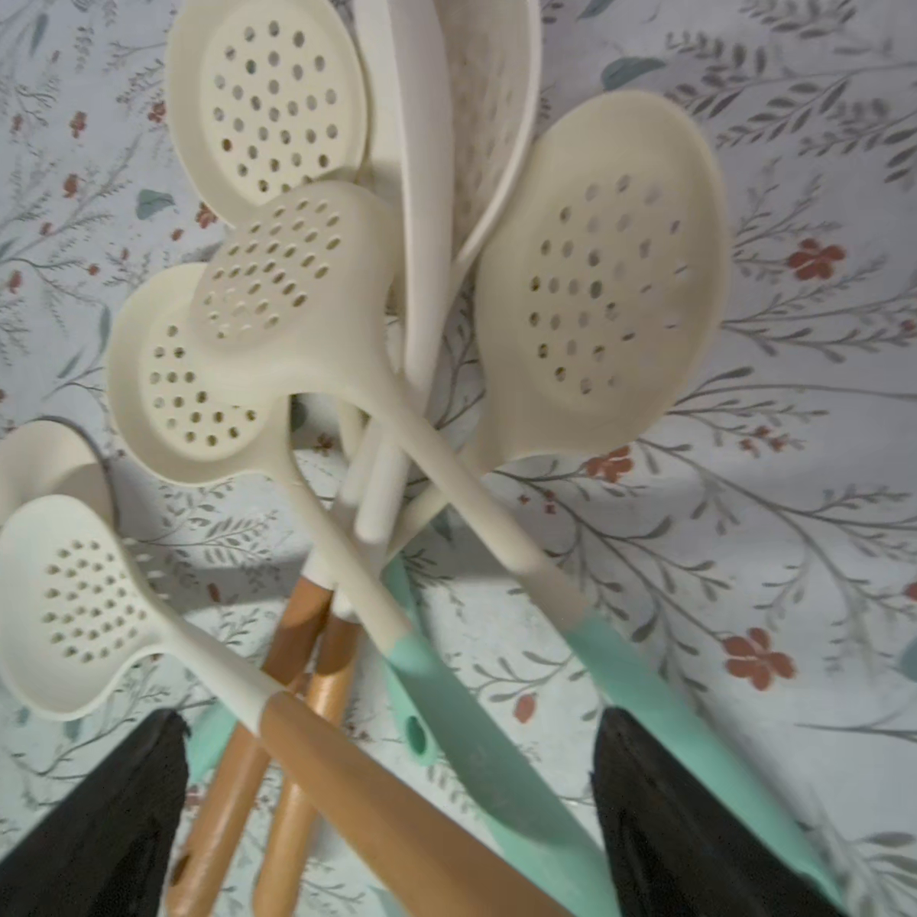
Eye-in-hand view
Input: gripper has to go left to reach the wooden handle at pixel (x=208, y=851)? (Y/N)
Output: Y
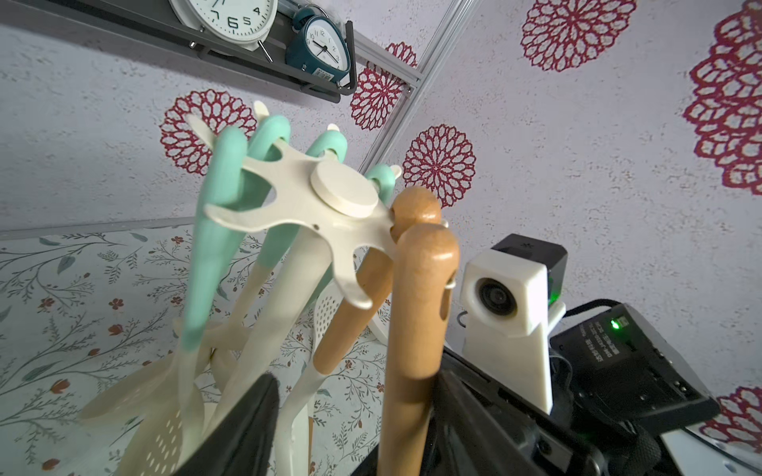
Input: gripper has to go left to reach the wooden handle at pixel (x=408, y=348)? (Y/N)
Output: N
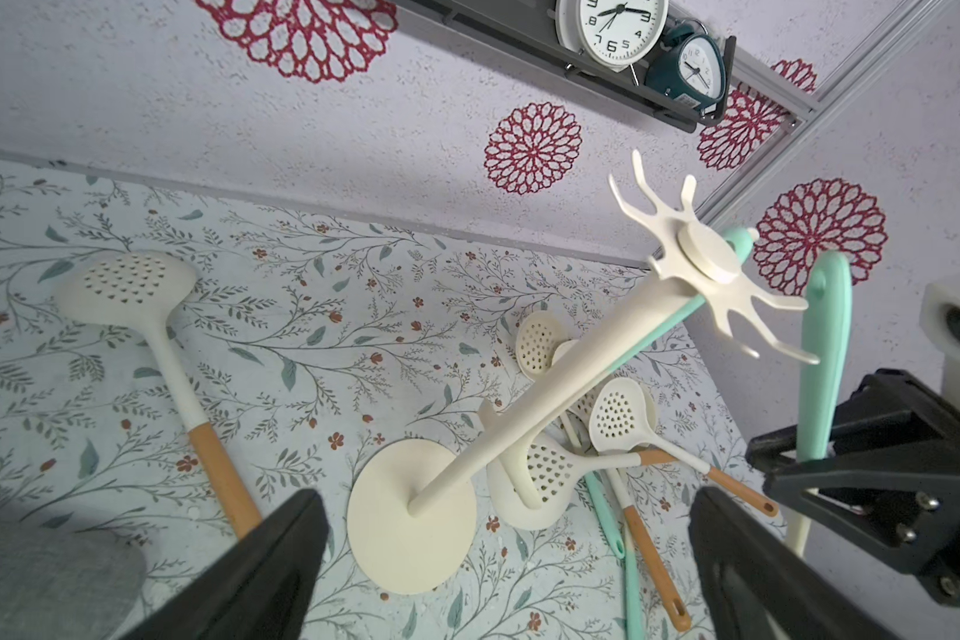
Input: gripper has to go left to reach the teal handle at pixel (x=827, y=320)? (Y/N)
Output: N
